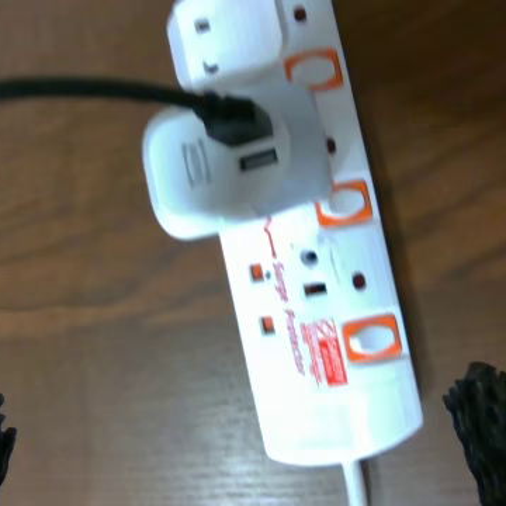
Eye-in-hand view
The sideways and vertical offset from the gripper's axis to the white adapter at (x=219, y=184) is 0.3 centimeters right and 2.6 centimeters up.
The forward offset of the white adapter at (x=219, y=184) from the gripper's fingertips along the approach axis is 8.4 centimeters.
